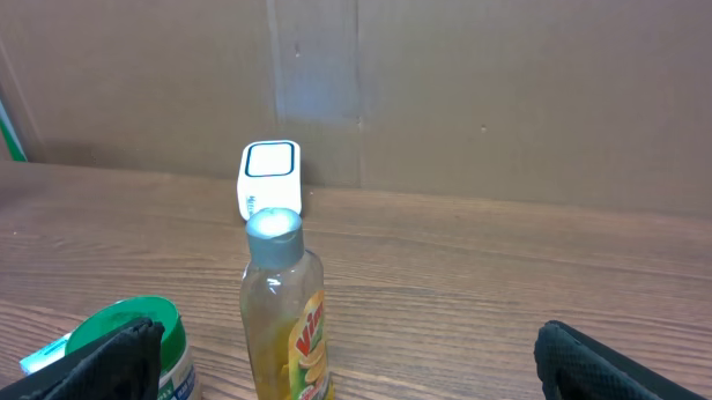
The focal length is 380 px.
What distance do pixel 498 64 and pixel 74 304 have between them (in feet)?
1.95

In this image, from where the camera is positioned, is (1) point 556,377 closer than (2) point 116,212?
Yes

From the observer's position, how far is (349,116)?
613mm

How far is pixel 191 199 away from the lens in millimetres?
637

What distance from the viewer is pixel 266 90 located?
0.64 meters

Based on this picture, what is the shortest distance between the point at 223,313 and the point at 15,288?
25.6 centimetres

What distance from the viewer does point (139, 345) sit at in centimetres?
8.5

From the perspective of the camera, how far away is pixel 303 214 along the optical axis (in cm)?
57.8

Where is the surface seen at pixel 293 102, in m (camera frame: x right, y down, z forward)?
(-0.106, -0.164, 0.630)

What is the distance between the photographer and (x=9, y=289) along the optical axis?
0.42m

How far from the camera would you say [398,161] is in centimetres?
62.2

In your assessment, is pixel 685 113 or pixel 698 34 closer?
pixel 698 34

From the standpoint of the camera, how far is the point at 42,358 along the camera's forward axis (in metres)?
0.26

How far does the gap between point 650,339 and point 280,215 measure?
35.1 cm

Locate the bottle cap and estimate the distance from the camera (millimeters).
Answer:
[274,226], 205 millimeters

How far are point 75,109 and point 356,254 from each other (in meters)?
0.71

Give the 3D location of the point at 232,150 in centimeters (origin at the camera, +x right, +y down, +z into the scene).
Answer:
(-23.2, -9.3, 70.7)

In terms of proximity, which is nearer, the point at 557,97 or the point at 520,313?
the point at 520,313
